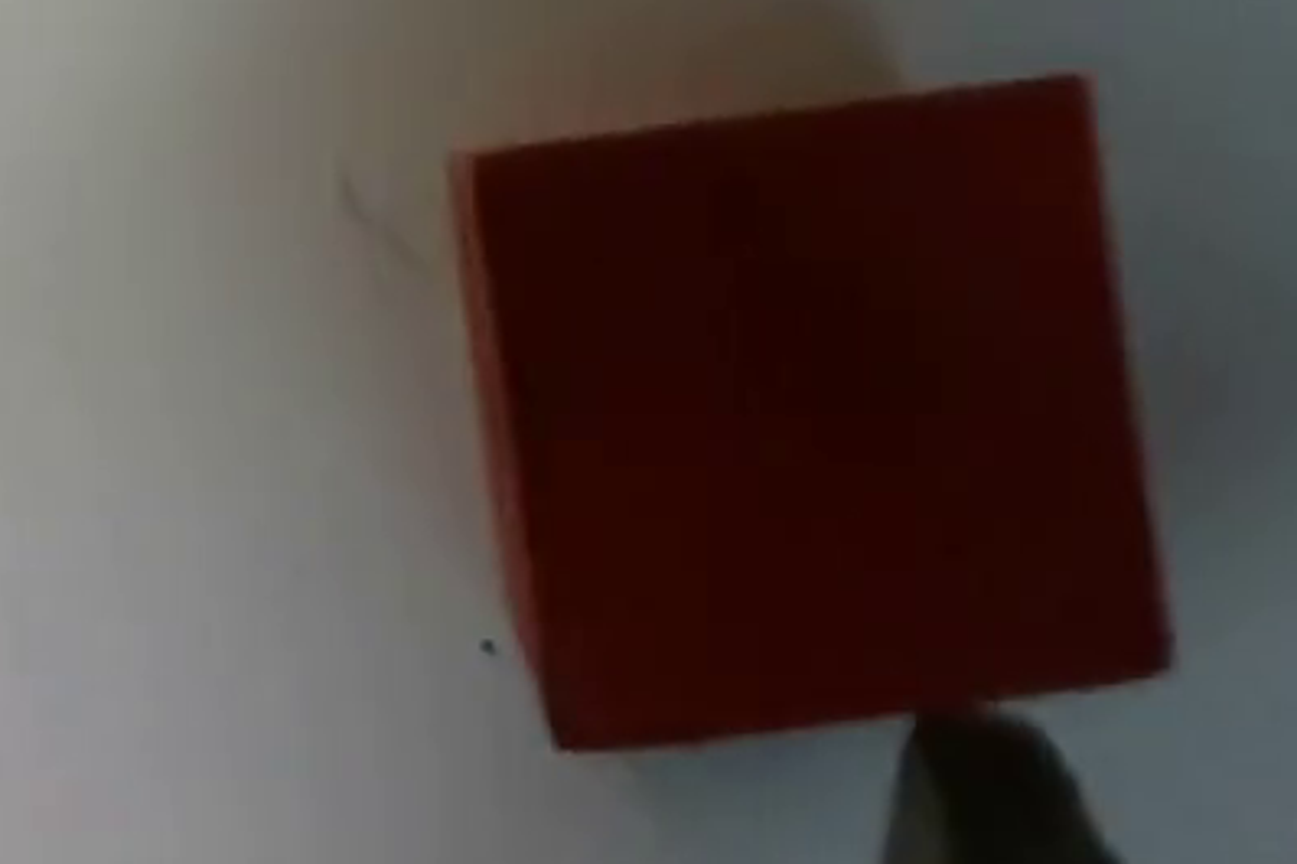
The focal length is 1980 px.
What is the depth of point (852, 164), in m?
0.146
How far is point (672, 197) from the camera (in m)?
0.146
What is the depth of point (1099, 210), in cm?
14.7
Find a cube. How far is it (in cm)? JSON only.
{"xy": [813, 405], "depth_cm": 14.6}
